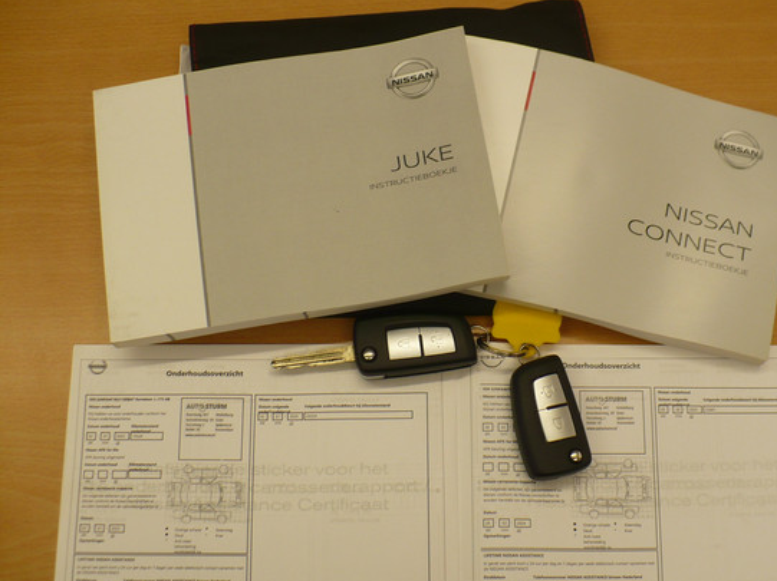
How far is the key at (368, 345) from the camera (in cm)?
53.9
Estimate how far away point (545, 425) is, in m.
0.526
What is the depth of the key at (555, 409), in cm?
53.3
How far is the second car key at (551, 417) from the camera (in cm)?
53.3
